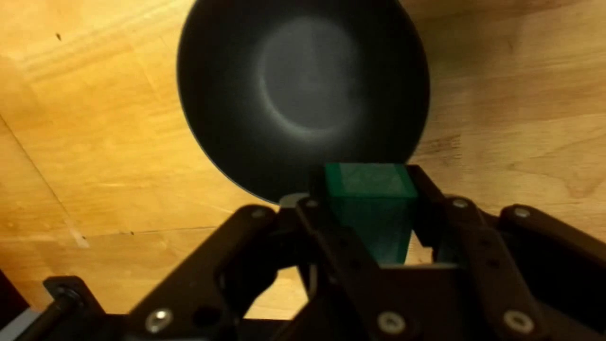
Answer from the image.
Please give distance of the surface at (399, 284) from the black bowl @ (307, 80).
[A] 16.9 in [B] 2.7 in [C] 5.0 in [D] 9.2 in

[D]

Taking 6 in as the threshold, is the black bowl @ (307, 80) beyond it from the camera?
[A] No [B] Yes

[B]

Taking depth into account, what's the distance between the surface at (538, 203) and the surface at (474, 247)?
[A] 6.7 in [B] 13.7 in [C] 19.6 in [D] 9.6 in

[D]

Depth of the surface at (296, 290) from the viewer?
[A] 2.6 in [B] 16.2 in [C] 8.8 in [D] 4.7 in

[B]

I'm checking: the surface at (538, 203) further than 5.3 in from the camera?
[A] No [B] Yes

[B]

The surface at (334, 111) is how far from the camera?
[A] 11.7 in [B] 23.9 in

[A]

Does the surface at (367, 303) lie farther from the camera than the surface at (474, 247)?
[A] Yes [B] No

[B]

Tell me the distance from the viewpoint to the surface at (366, 307).
[A] 2.8 in [B] 1.3 in [C] 0.7 in

[A]

